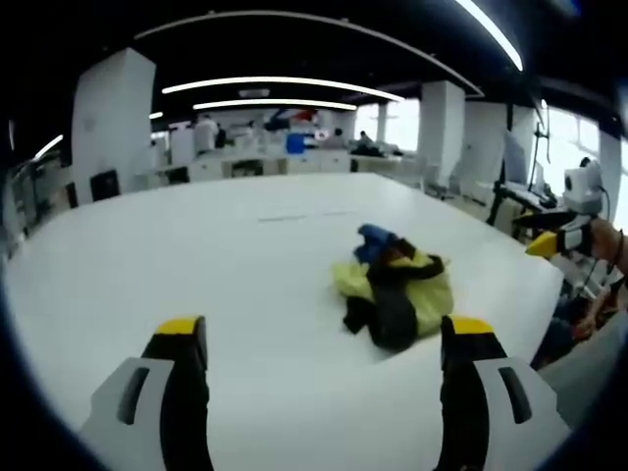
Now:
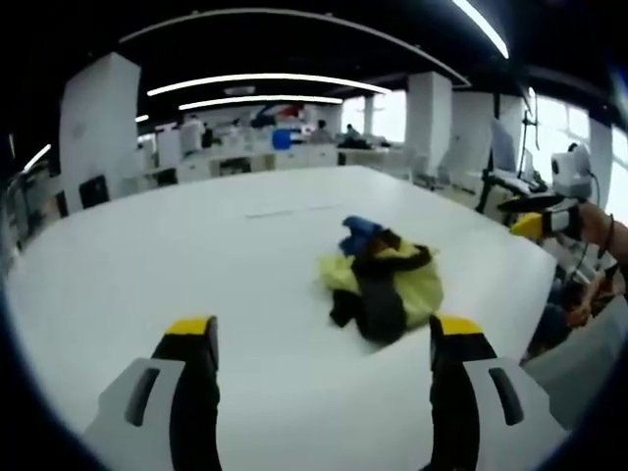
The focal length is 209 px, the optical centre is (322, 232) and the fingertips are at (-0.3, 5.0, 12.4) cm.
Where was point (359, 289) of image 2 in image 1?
[373, 297]
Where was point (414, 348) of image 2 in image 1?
[425, 356]
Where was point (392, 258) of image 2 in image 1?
[406, 267]
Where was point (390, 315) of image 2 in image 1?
[401, 322]
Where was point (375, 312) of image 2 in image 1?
[387, 318]
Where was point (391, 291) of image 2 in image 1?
[403, 299]
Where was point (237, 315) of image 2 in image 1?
[245, 317]
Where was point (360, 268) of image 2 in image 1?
[374, 275]
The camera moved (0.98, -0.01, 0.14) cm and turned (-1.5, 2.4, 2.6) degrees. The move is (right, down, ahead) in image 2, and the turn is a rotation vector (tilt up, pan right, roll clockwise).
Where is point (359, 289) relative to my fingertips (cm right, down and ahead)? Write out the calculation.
Match in image 1: (373, 297)
Lens distortion: small
Without the rotation = (373, 297) rotated by (1.5, -2.4, -2.6) degrees = (366, 288)
Disparity in x = 366 - 359 = 7 px, too small to triangulate
Depth by eye: about 23.2 cm
Right of the camera: about 4.3 cm
Down from the camera: about 6.7 cm
From the fingertips = (right, down, depth) - fingertips = (4.3, 6.7, 23.2) - (-0.3, 5.0, 12.4) = (4.6, 1.7, 10.8) cm
Between the fingers? no
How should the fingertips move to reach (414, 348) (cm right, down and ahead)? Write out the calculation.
Match in image 1: (425, 356)
Lens distortion: too large to triangulate
Depth by eye: about 19.1 cm
Right of the camera: about 10.4 cm
Down from the camera: about 13.1 cm
From the fingertips = (right, down, depth) - fingertips = (10.4, 13.1, 19.1) - (-0.3, 5.0, 12.4) = (10.7, 8.1, 6.7) cm
Between the fingers? no
